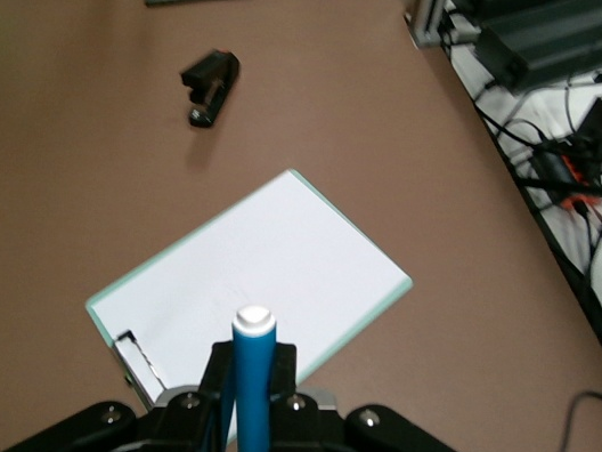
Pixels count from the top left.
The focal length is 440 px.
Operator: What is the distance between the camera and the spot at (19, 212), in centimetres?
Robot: about 56.4 cm
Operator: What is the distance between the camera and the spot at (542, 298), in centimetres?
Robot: about 50.5 cm
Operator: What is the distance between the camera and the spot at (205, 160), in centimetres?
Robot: about 61.3 cm
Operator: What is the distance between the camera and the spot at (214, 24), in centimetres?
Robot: about 78.5 cm
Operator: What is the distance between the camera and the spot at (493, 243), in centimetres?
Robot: about 54.3 cm
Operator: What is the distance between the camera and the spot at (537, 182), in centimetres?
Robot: about 57.9 cm
